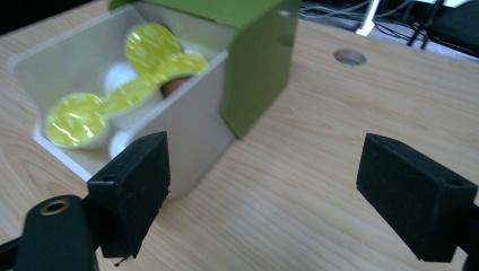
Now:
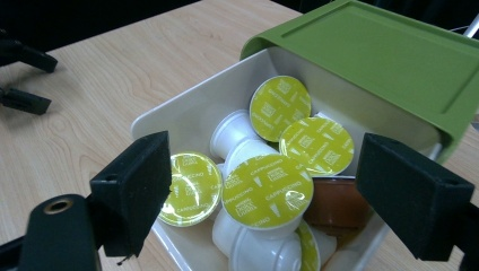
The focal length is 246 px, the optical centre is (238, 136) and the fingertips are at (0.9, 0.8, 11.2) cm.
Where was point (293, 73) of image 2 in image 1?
[156, 20]
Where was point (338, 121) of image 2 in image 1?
[200, 52]
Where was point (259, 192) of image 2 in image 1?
[123, 97]
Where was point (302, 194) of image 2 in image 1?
[150, 90]
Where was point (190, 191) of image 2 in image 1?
[81, 121]
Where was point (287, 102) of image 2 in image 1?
[157, 44]
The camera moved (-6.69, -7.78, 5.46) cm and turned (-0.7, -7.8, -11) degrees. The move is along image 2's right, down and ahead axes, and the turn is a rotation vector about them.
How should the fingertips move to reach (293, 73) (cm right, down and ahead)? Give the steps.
In image 1: (156, 20)
Lens distortion: small
Without the rotation = (156, 20) rotated by (0.7, 7.8, 11) degrees = (214, 10)
Parallax in x = 214 - 293 = -79 px
Pixels from centre = 214 - 238 = -24 px
Depth = (focal length * move right - pixels from centre * move ahead) / parallax = (246 * (-6.69) - (-24) * 5.46) / (-79) = (-1645.74 - (-131.04)) / (-79) = -1514.7 / (-79) = 19.2 cm
Right of the camera = (x - centre x) * depth / focal length = (293 - 238) * 19.2 / 246 = 4.3 cm
Down from the camera = (y - centre y) * depth / focal length = (73 - 136) * 19.2 / 246 = -4.9 cm
Offset = (right, down, depth) - fingertips = (4.3, -4.9, 19.2) - (0.9, 0.8, 11.2) = (3.4, -5.7, 8.0) cm
Would closing now pinch that exact spot? no
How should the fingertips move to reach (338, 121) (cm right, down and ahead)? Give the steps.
In image 1: (200, 52)
Lens distortion: small
Without the rotation = (200, 52) rotated by (0.7, 7.8, 11) degrees = (250, 47)
Parallax in x = 250 - 338 = -88 px
Pixels from centre = 250 - 238 = 12 px
Depth = (focal length * move right - pixels from centre * move ahead) / parallax = (246 * (-6.69) - 12 * 5.46) / (-88) = (-1645.74 - 65.52) / (-88) = -1711.26 / (-88) = 19.4 cm
Right of the camera = (x - centre x) * depth / focal length = (338 - 238) * 19.4 / 246 = 7.9 cm
Down from the camera = (y - centre y) * depth / focal length = (121 - 136) * 19.4 / 246 = -1.2 cm
Offset = (right, down, depth) - fingertips = (7.9, -1.2, 19.4) - (0.9, 0.8, 11.2) = (7.0, -2.0, 8.2) cm
Would closing now pinch that exact spot? no
